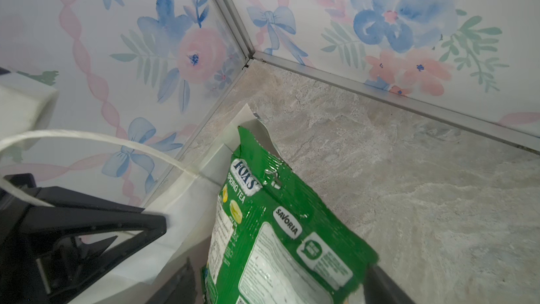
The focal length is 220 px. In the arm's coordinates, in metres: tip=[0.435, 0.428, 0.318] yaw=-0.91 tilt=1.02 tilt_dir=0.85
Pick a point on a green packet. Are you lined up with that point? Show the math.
Green packet: at (289, 262)
Where the gripper would land if it went straight down: (296, 279)
Gap right in the image ≈ -0.005 m
Gap up in the image ≈ 0.009 m
Image right, in the arm's axes = (cos(yaw), sin(yaw)) = (cos(-0.91), sin(-0.91)) = (0.614, -0.790)
Image up, in the arm's axes = (-sin(yaw), cos(yaw)) = (0.790, 0.614)
Move = gap right * image right + gap up * image up = -0.005 * (0.614, -0.790) + 0.009 * (0.790, 0.614) = (0.004, 0.009) m
Goal = tip + move = (0.435, 0.428) + (0.004, 0.009) = (0.439, 0.437) m
Length of the move = sqrt(0.004^2 + 0.009^2) = 0.010 m
Lined up (within 0.02 m)? 0.010 < 0.02, so yes
